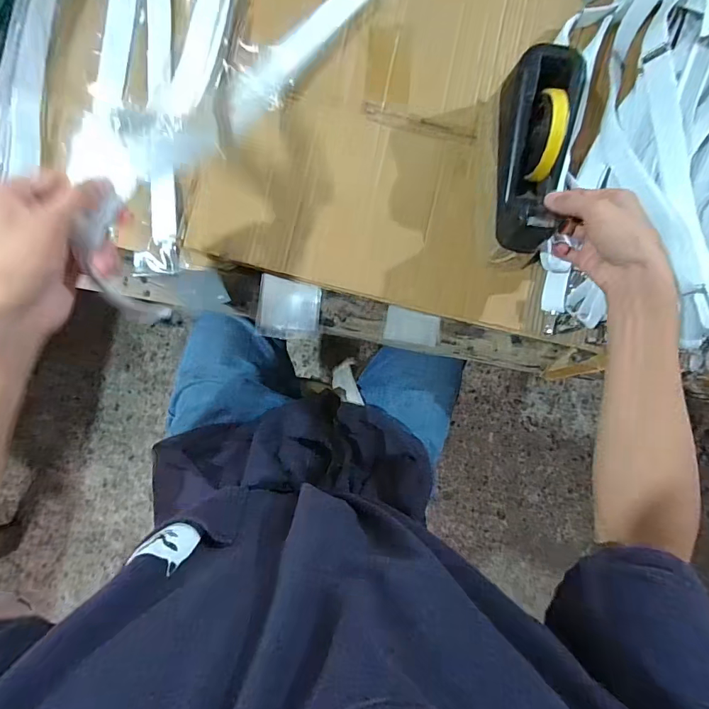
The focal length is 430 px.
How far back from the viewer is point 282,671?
0.631ft

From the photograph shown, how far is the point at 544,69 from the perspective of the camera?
1.402 ft

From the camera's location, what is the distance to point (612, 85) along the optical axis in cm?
50.8

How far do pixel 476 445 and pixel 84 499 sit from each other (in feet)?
3.705

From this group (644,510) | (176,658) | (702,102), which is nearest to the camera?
(176,658)

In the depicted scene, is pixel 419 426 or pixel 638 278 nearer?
pixel 638 278

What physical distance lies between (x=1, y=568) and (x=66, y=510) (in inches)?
8.71

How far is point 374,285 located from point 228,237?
0.174 m

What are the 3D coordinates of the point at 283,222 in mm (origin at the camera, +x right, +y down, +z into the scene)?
(-81, -150, 495)

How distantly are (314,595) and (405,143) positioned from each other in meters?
0.483

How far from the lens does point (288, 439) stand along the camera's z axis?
0.536m

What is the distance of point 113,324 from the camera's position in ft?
3.942

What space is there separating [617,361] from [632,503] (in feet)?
0.391

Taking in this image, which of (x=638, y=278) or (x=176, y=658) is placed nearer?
(x=176, y=658)

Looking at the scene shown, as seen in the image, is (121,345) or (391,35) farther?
(121,345)

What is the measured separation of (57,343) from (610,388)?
1.288 meters

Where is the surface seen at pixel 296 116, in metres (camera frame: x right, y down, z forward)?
(-0.068, -0.277, 0.505)

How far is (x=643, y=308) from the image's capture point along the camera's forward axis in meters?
0.361

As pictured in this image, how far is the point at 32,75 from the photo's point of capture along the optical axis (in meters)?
0.483

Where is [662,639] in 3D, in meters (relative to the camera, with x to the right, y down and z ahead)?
(0.215, 0.199, 0.302)

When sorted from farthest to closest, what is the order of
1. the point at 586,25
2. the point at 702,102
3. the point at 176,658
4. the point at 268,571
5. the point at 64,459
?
the point at 64,459, the point at 586,25, the point at 702,102, the point at 268,571, the point at 176,658

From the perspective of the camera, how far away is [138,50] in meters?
0.509

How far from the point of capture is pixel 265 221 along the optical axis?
0.492m
